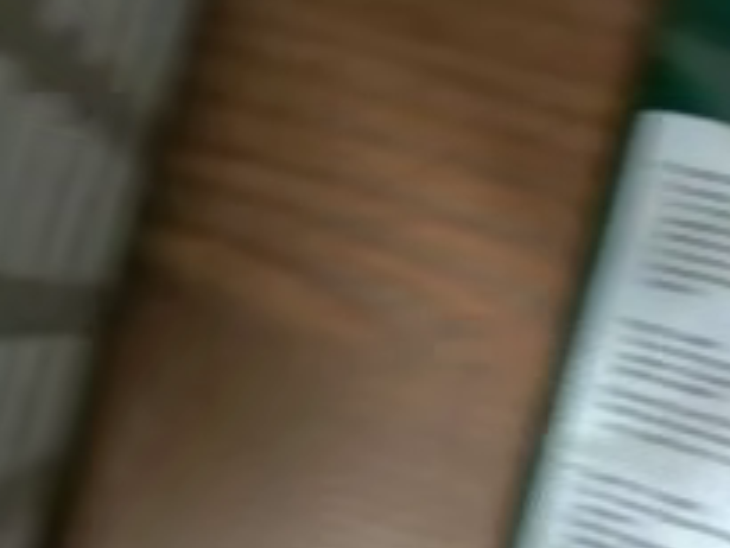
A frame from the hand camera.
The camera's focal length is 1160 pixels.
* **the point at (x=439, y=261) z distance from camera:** 27.2 centimetres
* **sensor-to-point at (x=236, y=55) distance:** 28.1 centimetres
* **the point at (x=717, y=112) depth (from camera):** 26.4 centimetres
